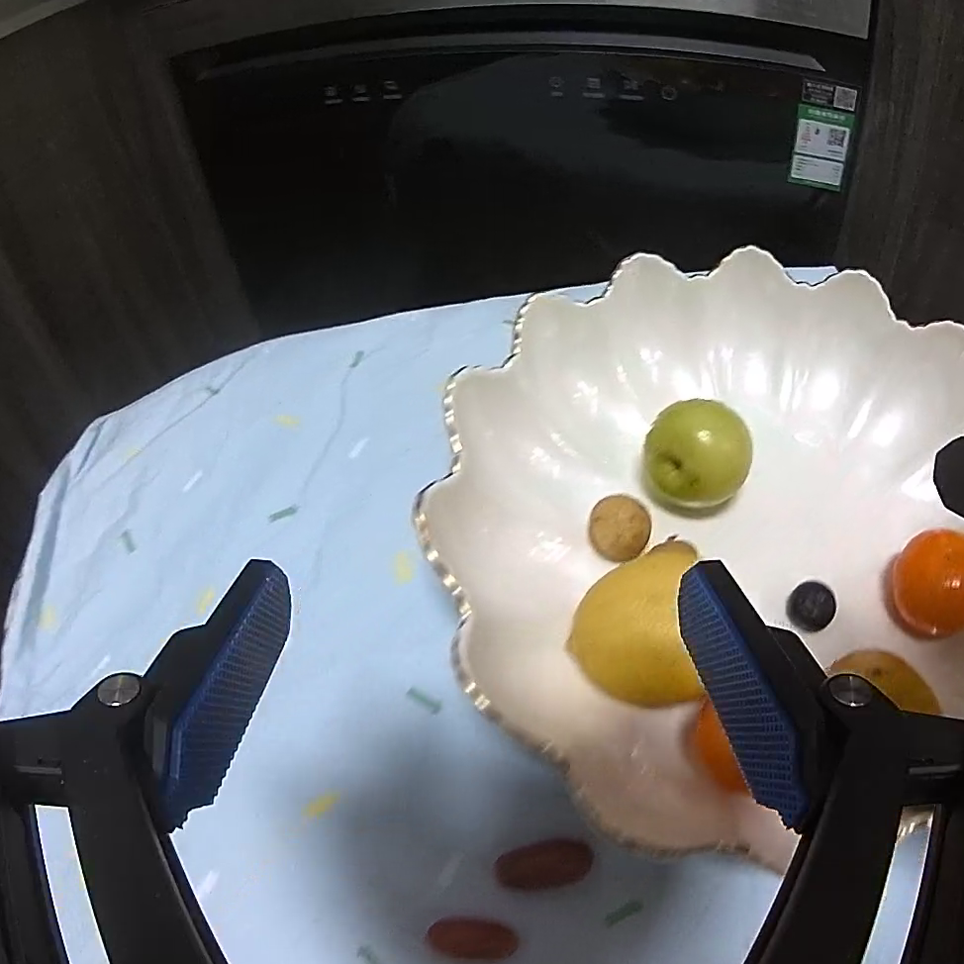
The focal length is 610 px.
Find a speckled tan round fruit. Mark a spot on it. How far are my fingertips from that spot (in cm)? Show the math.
Where the fingertips would meet: pixel (482, 564), depth: about 13.1 cm
Speckled tan round fruit: pixel (620, 523), depth: about 24.0 cm
Forward = object depth - fingertip depth = 24.0 - 13.1 = 10.9 cm
Right of the fingertips: about 5.6 cm
Down from the fingertips: about 1.3 cm
Total distance = sqrt(forward^2 + right^2 + down^2) = sqrt(10.9^2 + 5.6^2 + 1.3^2) = 12.3 cm
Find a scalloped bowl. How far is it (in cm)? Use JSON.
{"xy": [850, 398], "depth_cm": 27.5}
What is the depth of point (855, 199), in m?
0.391
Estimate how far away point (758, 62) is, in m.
0.344
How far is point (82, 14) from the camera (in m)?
0.374
